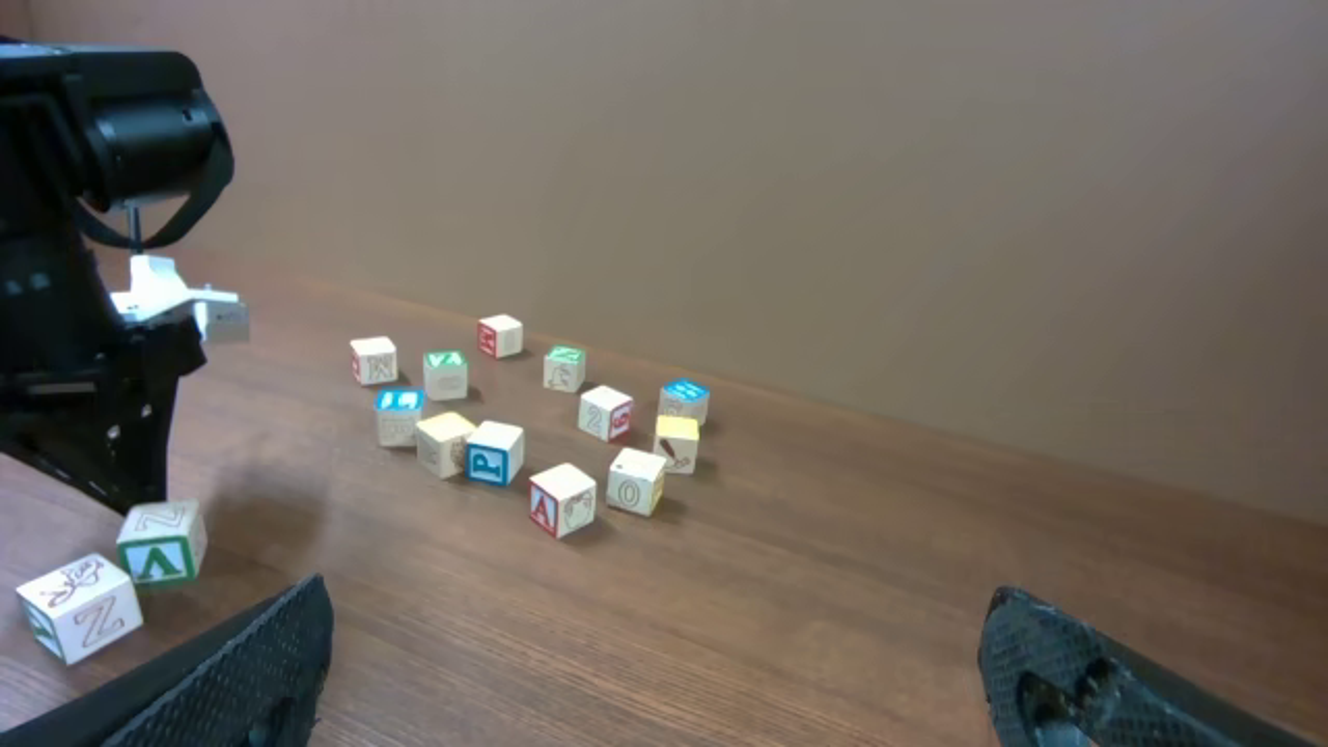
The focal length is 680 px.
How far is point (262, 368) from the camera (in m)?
0.559
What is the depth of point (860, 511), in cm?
46.4
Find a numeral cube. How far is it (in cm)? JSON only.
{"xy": [79, 602], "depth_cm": 28.4}
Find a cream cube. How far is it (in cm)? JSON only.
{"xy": [162, 532], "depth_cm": 32.6}
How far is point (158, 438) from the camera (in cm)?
35.0
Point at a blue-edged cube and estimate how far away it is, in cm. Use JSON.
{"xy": [494, 445], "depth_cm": 43.5}
